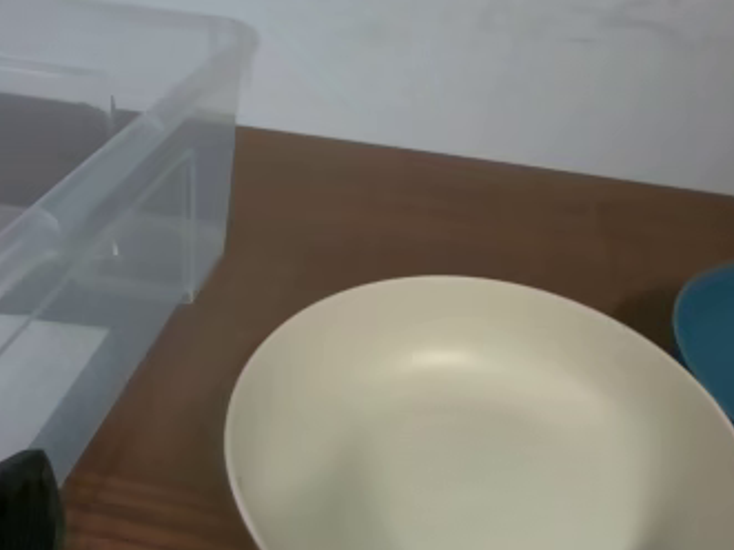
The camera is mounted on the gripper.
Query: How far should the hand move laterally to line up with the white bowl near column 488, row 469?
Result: 1.4 inches right
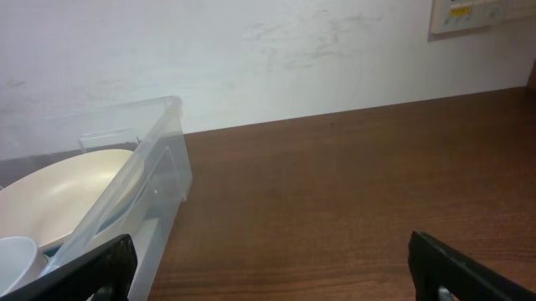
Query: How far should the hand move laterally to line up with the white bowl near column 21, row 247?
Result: 6.6 inches left
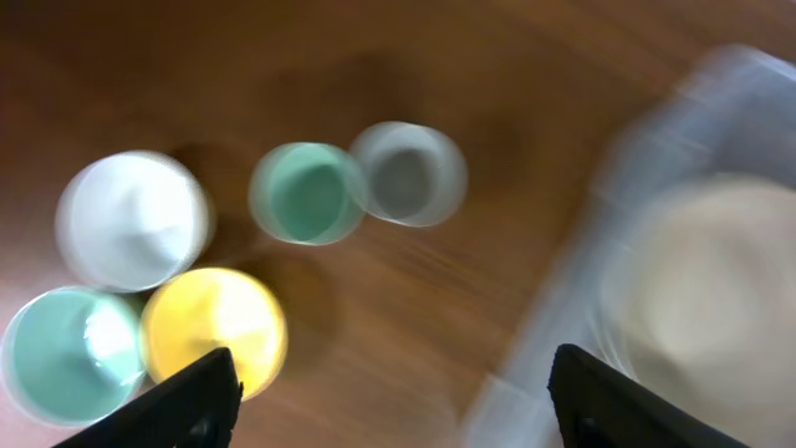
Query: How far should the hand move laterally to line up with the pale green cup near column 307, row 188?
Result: 3.5 inches left
